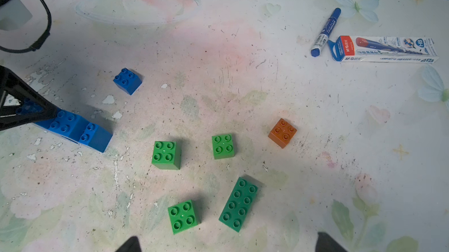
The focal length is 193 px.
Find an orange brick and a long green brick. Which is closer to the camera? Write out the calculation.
Orange brick: at (283, 132), depth ≈ 30.3 cm
Long green brick: at (238, 205), depth ≈ 26.8 cm
Comparison: 26.8 < 30.3
Closer to the camera: long green brick
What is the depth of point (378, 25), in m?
0.407
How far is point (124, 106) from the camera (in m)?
0.341
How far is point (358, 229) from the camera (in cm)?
27.6
